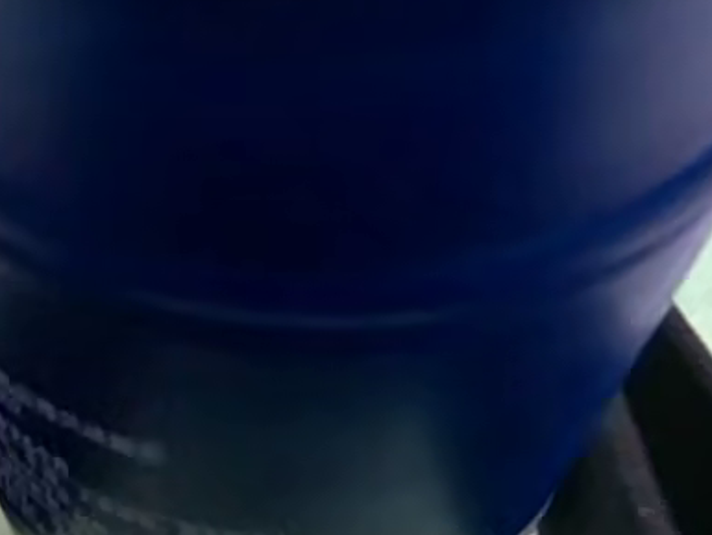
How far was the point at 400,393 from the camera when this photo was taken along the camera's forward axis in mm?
72

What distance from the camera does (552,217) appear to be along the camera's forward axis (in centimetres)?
6.4

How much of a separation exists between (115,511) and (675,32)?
0.168 ft

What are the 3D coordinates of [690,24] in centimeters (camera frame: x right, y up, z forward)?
(1.5, 1.1, 5.8)

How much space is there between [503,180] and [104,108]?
20 mm

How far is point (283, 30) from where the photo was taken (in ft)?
0.171

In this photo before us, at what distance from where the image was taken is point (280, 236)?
0.061 m

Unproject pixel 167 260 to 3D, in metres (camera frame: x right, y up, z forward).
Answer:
(-0.010, 0.000, 0.063)

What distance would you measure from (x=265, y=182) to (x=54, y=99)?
0.011 m

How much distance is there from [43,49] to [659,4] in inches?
1.09

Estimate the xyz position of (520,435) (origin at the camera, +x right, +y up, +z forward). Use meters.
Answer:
(0.011, -0.011, 0.084)

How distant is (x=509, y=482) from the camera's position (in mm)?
90

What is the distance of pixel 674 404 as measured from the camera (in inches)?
4.36

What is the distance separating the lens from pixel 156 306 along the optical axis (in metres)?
0.065

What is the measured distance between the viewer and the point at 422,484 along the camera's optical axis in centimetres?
8.4

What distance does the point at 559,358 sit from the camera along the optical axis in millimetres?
76
